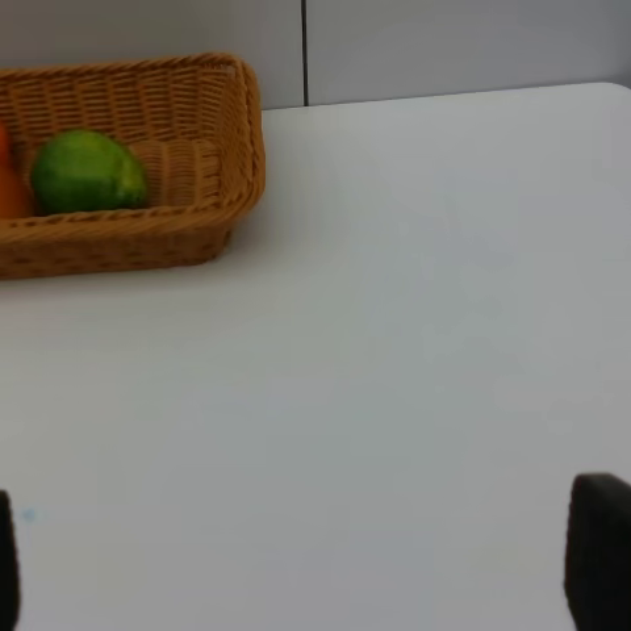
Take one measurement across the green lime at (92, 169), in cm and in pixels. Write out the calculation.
Actual size ≈ 7.7 cm
Endpoints: (31, 174), (143, 166)
Size in the image = √((143 − 31)² + (174 − 166)²) = 112 px
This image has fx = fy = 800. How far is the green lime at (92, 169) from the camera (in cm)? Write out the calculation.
Distance = focal length × actual size ÷ size in the image = 800 × 7.7 ÷ 112 = 55.0 cm
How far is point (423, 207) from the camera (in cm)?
60.3
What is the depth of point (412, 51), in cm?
67.6
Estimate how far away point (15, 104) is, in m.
0.65
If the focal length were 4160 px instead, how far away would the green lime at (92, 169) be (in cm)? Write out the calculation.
Distance = focal length × actual size ÷ size in the image = 4160 × 7.7 ÷ 112 = 286.0 cm
